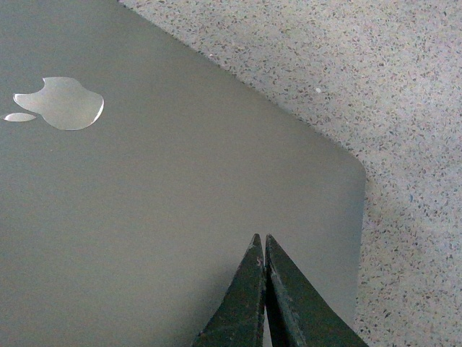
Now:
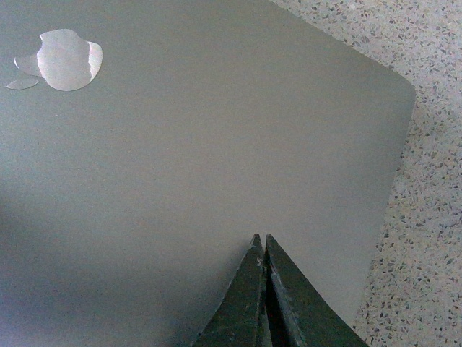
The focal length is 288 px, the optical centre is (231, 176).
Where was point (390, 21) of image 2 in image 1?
[349, 105]
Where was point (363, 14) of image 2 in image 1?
[327, 97]
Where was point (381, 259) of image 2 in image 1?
hidden
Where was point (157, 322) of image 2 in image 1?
out of view
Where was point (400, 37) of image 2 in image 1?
[356, 119]
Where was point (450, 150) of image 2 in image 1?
[392, 218]
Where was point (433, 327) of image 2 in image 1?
out of view
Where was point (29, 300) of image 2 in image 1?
out of view
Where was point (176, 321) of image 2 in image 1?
out of view
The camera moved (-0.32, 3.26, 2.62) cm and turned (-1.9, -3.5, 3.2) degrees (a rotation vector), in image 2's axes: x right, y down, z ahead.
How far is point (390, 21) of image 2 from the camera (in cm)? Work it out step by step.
In image 1: (349, 105)
Lens distortion: small
With the camera's turn undone = (349, 105) rotated by (1.9, 3.5, -3.2) degrees = (367, 85)
Disparity in y = 85 − 21 = 64 px
Pixels from centre = 85 − 176 = -91 px
Depth = (focal length × move down − pixels from centre × move ahead) / disparity = (288 × 3.26 − (-91) × 2.62) / 64 = (938.88 − (-238.42)) / 64 = 1177.3 / 64 = 18.4 cm
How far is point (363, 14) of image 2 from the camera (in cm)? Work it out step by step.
In image 1: (327, 97)
Lens distortion: small
With the camera's turn undone = (327, 97) rotated by (1.9, 3.5, -3.2) degrees = (343, 79)
Disparity in y = 79 − 14 = 65 px
Pixels from centre = 79 − 176 = -97 px
Depth = (focal length × move down − pixels from centre × move ahead) / disparity = (288 × 3.26 − (-97) × 2.62) / 65 = (938.88 − (-254.14)) / 65 = 1193.02 / 65 = 18.4 cm
